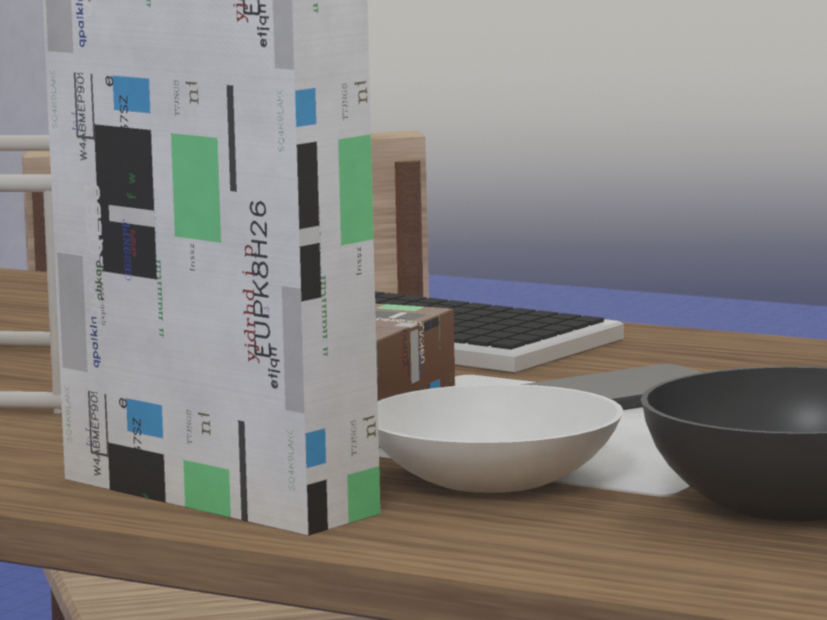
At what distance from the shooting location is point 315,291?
4.718 ft

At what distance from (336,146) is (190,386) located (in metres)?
0.159

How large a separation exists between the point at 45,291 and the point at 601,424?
72.2cm

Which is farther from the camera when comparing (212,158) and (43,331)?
(43,331)

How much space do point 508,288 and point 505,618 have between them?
5.420 metres

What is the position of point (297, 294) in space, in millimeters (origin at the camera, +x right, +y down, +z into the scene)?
(-59, -8, 1432)

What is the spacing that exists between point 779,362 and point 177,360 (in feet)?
1.662

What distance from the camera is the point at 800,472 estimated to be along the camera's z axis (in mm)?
1416

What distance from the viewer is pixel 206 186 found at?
4.811 ft

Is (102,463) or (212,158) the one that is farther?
(102,463)

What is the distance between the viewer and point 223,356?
58.16 inches

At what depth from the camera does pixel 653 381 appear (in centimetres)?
175.9

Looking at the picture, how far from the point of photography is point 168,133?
1.480m

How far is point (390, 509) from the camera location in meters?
1.504

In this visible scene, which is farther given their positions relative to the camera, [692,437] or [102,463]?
[102,463]

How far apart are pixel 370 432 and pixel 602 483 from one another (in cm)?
14.4

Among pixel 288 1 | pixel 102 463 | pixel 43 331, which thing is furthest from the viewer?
pixel 43 331

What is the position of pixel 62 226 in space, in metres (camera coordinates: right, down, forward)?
(-0.193, -0.046, 1.551)

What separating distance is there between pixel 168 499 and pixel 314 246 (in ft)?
0.598

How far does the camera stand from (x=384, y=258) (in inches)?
116.87

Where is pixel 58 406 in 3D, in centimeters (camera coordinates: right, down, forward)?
(-22.0, 6.0, 174.9)

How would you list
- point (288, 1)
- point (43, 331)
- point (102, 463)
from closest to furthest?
point (288, 1) < point (102, 463) < point (43, 331)

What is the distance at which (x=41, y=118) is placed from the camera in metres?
6.535
